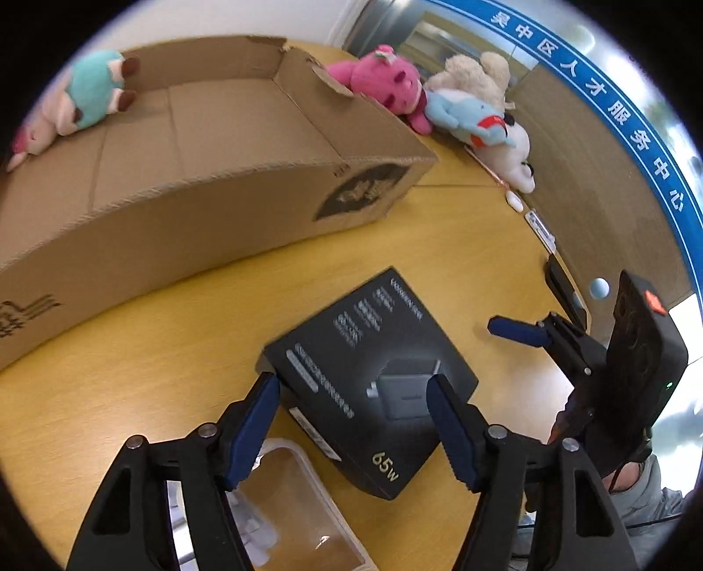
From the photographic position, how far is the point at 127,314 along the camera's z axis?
0.406 feet

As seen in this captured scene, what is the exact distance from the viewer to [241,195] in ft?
0.36

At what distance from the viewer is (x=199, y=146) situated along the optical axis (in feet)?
0.63

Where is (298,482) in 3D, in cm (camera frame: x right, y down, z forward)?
(-3.1, 10.4, 13.0)

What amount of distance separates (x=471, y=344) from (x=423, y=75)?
2.700ft

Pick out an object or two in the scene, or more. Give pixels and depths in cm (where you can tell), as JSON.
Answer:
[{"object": "blue band", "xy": [615, 119]}, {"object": "cardboard box", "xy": [211, 176], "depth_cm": 9.0}, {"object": "yellow table", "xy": [462, 246], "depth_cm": 29.7}, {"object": "clear phone case", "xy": [290, 514]}, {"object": "black charger box", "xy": [374, 387], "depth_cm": 12.9}]

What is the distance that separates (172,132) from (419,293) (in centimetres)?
29.5

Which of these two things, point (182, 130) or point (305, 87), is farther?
point (305, 87)

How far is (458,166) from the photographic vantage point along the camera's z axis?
0.42m

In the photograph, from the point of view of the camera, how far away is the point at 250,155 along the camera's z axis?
21.2 cm

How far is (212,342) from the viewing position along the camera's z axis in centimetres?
14.4

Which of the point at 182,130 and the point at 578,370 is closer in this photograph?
the point at 578,370

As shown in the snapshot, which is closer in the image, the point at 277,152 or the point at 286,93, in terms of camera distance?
the point at 277,152

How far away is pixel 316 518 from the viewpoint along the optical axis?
0.12 m

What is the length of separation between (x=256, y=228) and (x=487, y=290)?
25.4 centimetres

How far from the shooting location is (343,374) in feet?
0.41

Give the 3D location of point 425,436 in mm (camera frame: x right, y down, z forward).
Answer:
(38, 71, 128)

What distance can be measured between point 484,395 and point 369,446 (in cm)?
15.2
